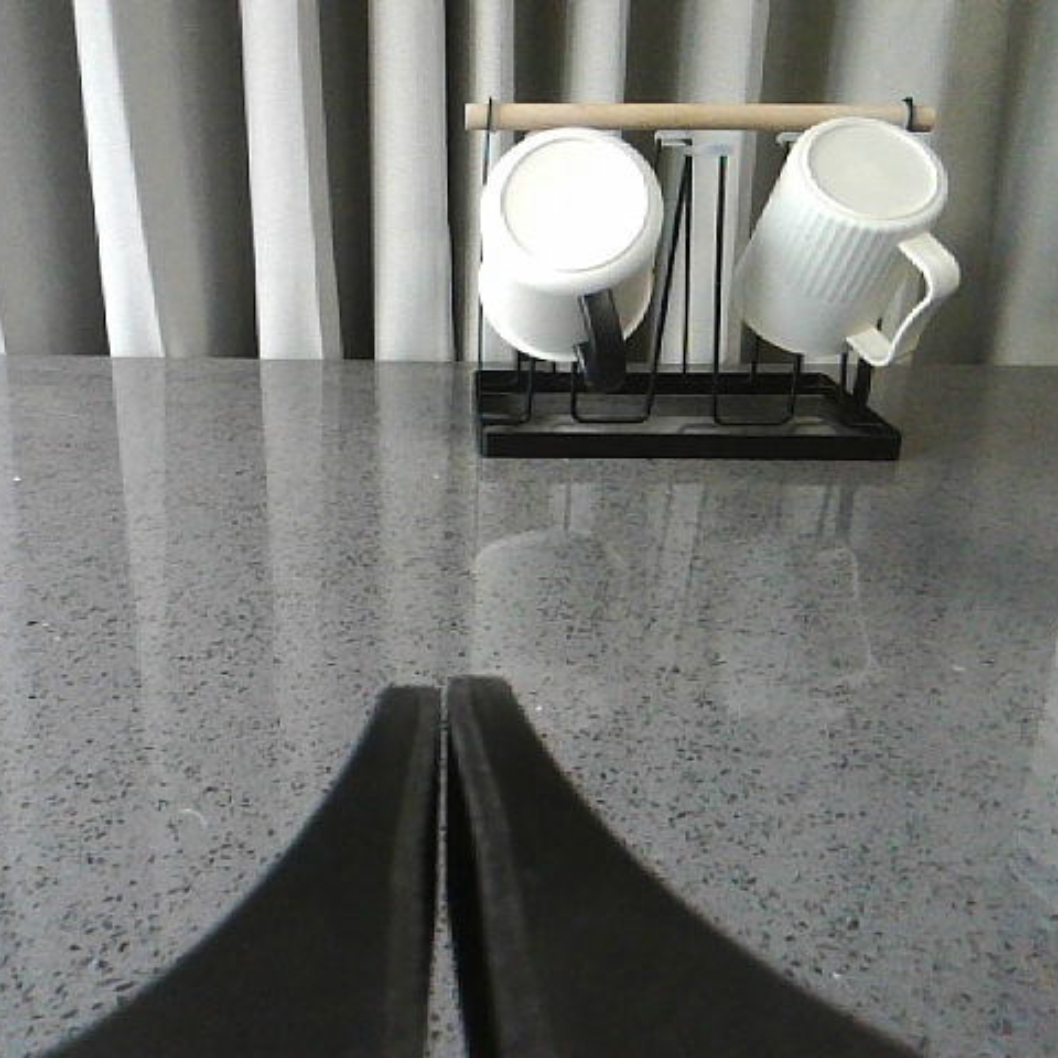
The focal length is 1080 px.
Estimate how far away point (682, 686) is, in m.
0.362
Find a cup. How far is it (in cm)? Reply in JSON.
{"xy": [854, 203], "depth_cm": 50.6}
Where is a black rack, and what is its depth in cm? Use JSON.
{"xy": [536, 408], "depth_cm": 63.9}
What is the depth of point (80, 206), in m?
0.778
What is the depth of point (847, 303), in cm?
54.0
